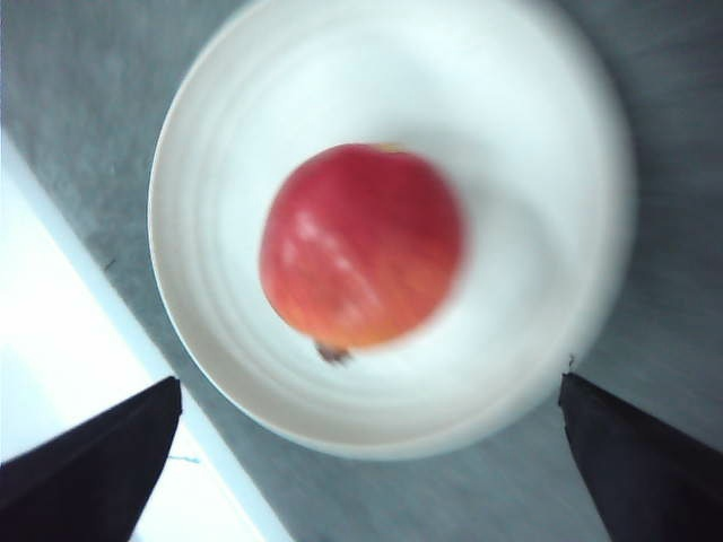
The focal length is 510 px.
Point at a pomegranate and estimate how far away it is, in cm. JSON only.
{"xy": [363, 243], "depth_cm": 15.3}
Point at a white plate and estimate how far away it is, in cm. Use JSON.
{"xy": [493, 89], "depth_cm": 19.9}
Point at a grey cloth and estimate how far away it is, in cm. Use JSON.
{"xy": [94, 70], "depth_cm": 26.2}
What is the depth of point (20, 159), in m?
0.287
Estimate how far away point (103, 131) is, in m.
0.266
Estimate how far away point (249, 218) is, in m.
0.242
